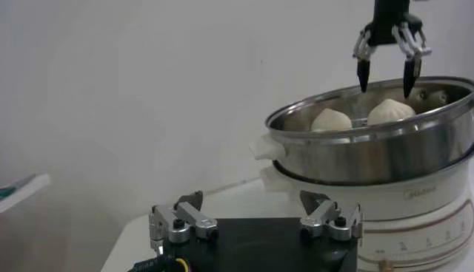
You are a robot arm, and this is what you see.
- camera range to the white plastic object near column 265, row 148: 14.6 in
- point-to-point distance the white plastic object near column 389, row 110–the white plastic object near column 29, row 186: 27.7 in
